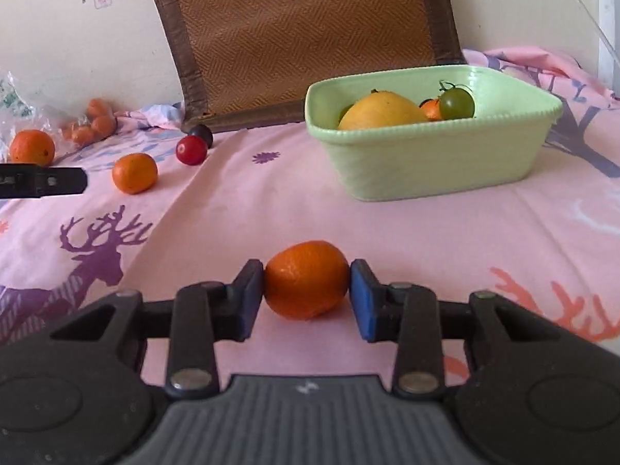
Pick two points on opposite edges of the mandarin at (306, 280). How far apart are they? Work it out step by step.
Actual span ≈ 3.1 cm
Opposite edges: (306, 241), (306, 320)
Apparent span = 320 - 241 = 79 px
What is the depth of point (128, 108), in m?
0.574
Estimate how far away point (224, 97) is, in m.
0.526
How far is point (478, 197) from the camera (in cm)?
22.3
